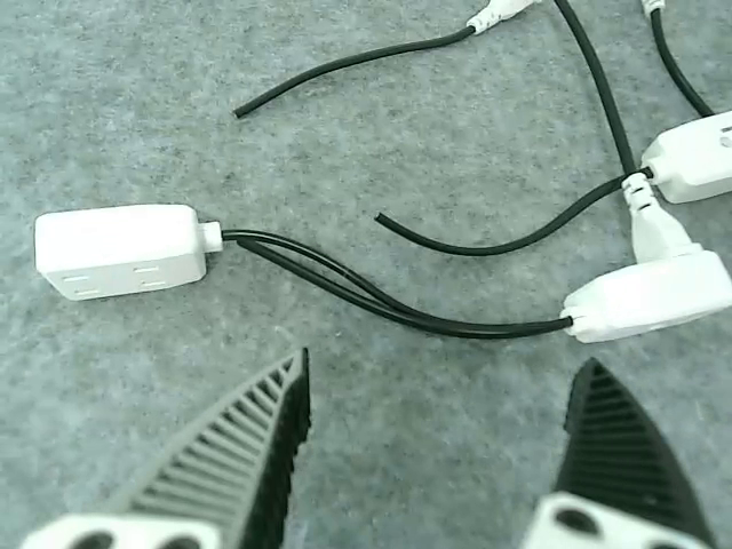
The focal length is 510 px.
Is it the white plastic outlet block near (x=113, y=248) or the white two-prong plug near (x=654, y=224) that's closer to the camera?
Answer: The white plastic outlet block
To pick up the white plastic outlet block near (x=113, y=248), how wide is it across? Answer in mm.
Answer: 32 millimeters
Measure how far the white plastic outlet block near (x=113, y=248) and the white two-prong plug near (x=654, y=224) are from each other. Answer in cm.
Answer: 19.4 centimeters
